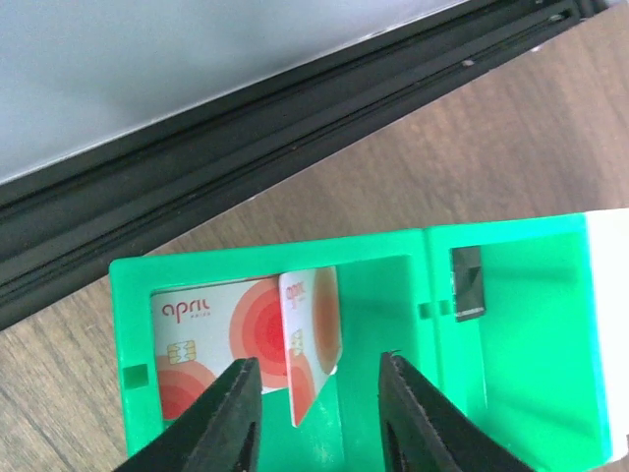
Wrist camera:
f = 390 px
<question>Any idea how far the surface at column 159, row 97 is from the surface at column 9, row 188?</question>
<answer>about 9.1 centimetres</answer>
<question>camera to the surface at column 9, row 188 distance pls</question>
<answer>about 19.6 centimetres</answer>
<question>I want the one farther from the camera, the surface at column 571, row 262 or the surface at column 433, row 333.</question>
<answer>the surface at column 571, row 262</answer>
